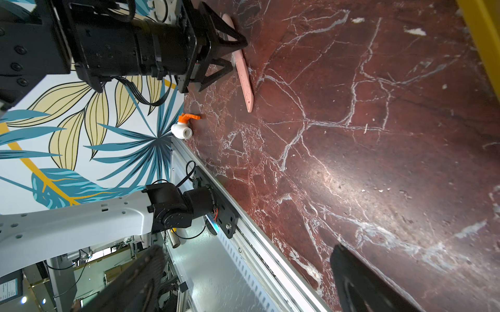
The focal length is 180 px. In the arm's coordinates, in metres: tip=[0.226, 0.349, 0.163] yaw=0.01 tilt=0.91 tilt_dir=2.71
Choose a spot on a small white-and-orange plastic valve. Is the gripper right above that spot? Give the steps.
Small white-and-orange plastic valve: at (181, 131)
Going straight down, the gripper lands at: (351, 191)
Offset right in the picture ≈ -0.414 m
Offset up in the picture ≈ 0.059 m
Picture right, in the arm's axes = (cos(yaw), sin(yaw)) = (cos(0.01), sin(0.01)) = (1.000, 0.010)
Picture up, in the arm's axes = (-sin(yaw), cos(yaw)) = (-0.010, 1.000)
Move = offset right * picture right + offset up * picture up = -0.414 * (1.000, 0.010) + 0.059 * (-0.010, 1.000) = (-0.415, 0.055) m
Goal = tip + move = (0.226, 0.349) + (-0.415, 0.055) = (-0.189, 0.404) m
Length of the move = sqrt((-0.415)^2 + 0.055^2) = 0.419 m
Lined up (within 0.02 m)? 0.419 >= 0.02, so no
